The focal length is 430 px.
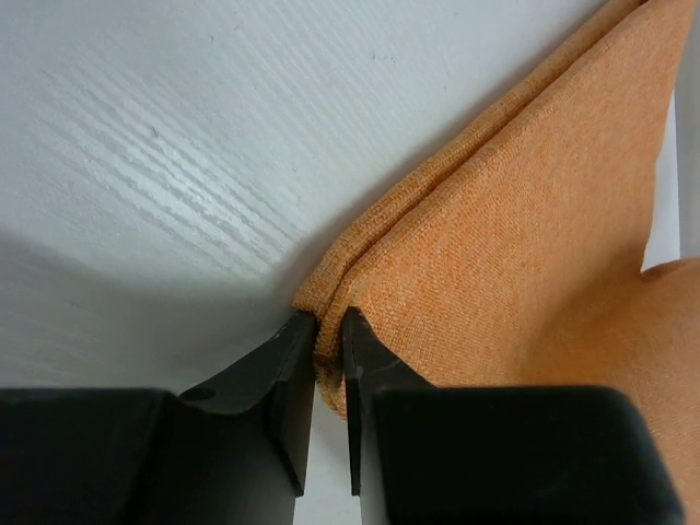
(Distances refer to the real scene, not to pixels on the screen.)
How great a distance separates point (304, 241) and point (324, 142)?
0.033 metres

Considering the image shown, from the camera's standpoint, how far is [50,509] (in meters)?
0.028

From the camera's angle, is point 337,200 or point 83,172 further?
point 337,200

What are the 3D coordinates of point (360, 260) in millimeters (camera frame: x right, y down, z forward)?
(3, -3, 148)

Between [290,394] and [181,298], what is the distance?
53 millimetres

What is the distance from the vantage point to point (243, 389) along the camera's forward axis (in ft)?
0.251

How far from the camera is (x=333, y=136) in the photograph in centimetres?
14.1

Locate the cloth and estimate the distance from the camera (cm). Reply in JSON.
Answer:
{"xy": [514, 252], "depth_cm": 21.2}

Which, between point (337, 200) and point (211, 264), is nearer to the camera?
point (211, 264)

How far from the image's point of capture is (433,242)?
166 millimetres

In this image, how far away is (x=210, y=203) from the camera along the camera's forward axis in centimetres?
11.8

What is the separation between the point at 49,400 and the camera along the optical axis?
0.033 metres

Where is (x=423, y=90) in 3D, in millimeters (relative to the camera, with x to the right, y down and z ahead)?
(27, -69, 165)

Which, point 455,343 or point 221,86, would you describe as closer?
point 221,86

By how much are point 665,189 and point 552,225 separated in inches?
14.26

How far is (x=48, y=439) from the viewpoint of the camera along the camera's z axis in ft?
0.101

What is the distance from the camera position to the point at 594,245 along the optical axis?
0.282 meters

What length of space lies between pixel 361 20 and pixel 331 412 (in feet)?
0.446
